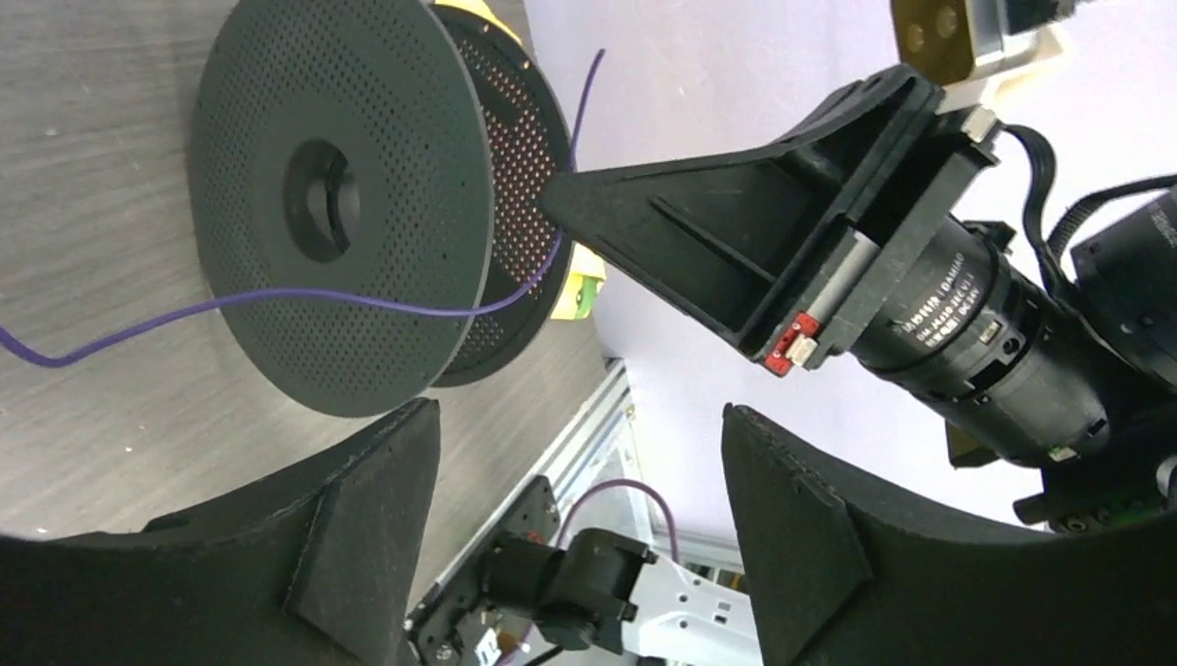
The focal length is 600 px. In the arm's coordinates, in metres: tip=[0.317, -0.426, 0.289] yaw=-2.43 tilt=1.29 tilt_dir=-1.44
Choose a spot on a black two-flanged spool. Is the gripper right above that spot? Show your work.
Black two-flanged spool: at (292, 229)
Where the gripper would land: (78, 392)
Gap right in the picture ≈ 0.048 m
Gap up in the picture ≈ 0.077 m
Picture right, in the arm's axes = (cos(yaw), sin(yaw)) = (cos(-2.43), sin(-2.43)) = (-0.757, -0.653)
Picture up, in the arm's axes = (-sin(yaw), cos(yaw)) = (0.653, -0.757)
Move = gap right × picture right + gap up × picture up = 0.048 × (-0.757, -0.653) + 0.077 × (0.653, -0.757) = (0.014, -0.090) m
Goal = tip + move = (0.317, -0.426) + (0.014, -0.090) = (0.331, -0.516) m
Distance to move = √(0.014² + (-0.090)²) = 0.091 m
Lined up (within 0.02 m)? 0.091 ≥ 0.02, so no
